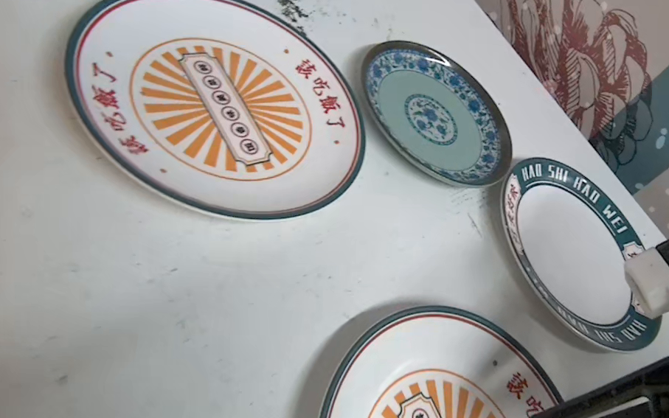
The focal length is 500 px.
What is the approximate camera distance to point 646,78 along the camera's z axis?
0.53 meters

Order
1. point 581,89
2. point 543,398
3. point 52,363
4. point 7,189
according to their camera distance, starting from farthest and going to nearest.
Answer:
point 581,89 > point 543,398 > point 7,189 > point 52,363

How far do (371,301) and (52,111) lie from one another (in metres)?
0.20

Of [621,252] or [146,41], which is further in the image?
[621,252]

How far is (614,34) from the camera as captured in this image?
0.55 metres

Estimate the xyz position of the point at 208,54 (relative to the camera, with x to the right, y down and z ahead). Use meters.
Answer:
(-0.082, -0.099, 0.365)

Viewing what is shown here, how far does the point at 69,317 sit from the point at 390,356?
0.533ft

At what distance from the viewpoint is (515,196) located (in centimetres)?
41.3

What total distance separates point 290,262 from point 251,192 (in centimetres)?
4.6

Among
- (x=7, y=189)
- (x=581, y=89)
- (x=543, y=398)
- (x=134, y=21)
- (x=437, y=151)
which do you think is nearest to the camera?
(x=7, y=189)

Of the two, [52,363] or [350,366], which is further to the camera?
[350,366]

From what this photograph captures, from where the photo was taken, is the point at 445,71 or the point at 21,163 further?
the point at 445,71

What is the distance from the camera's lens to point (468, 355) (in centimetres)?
31.5

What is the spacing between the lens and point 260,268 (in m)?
0.30

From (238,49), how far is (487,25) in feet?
1.12

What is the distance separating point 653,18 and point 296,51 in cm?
40.6

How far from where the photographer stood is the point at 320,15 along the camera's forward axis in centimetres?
45.3

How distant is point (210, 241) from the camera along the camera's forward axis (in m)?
0.29

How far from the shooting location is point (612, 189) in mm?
510

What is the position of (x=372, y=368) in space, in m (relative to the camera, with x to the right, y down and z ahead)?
(0.023, 0.087, 0.286)

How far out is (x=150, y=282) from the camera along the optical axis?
269mm

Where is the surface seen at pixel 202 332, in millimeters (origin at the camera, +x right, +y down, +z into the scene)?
(-64, 58, 264)

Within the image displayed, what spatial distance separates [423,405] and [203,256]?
148 millimetres
